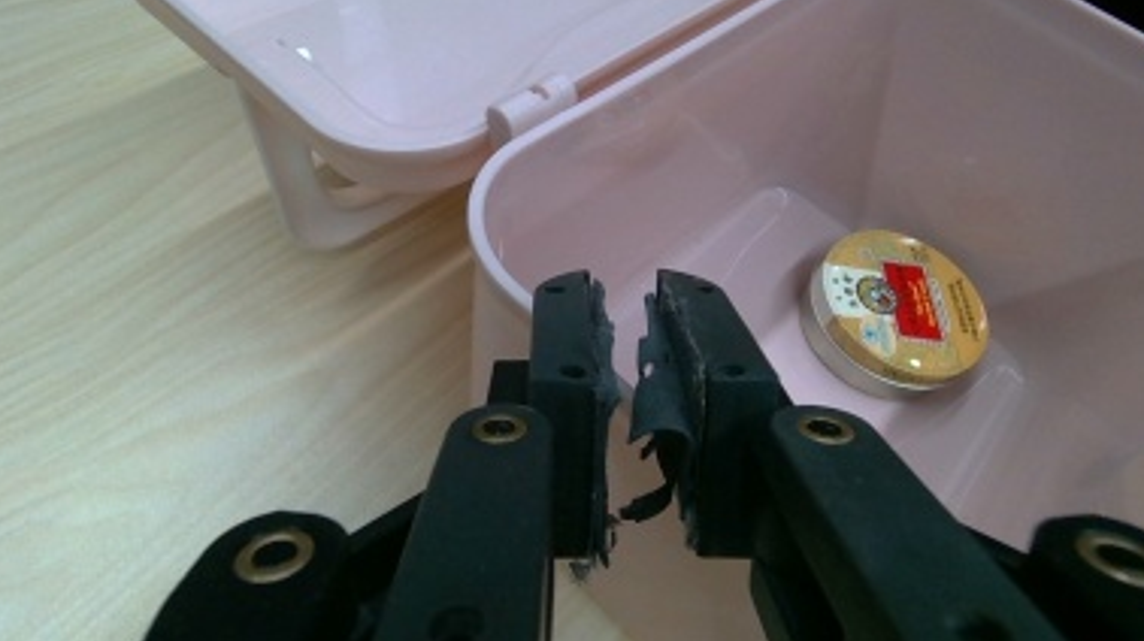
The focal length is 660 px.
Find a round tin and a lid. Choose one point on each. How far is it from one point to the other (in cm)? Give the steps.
Round tin: at (897, 318), depth ≈ 25.7 cm
Lid: at (391, 31), depth ≈ 20.7 cm
Difference across the image ≈ 20.7 cm
Depth difference = 25.7 - 20.7 = 5.0 cm
Straight-line distance = sqrt(difference across the image^2 + depth difference^2) = sqrt(20.7^2 + 5.0^2) = 21.3 cm
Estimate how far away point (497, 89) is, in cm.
19.2
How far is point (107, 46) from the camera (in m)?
0.304
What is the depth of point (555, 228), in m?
0.175
